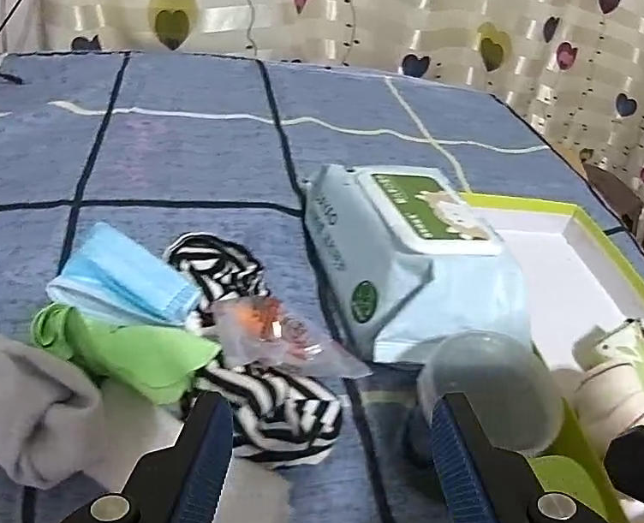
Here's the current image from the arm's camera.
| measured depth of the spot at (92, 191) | 358mm |
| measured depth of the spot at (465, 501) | 89mm |
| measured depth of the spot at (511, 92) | 775mm |
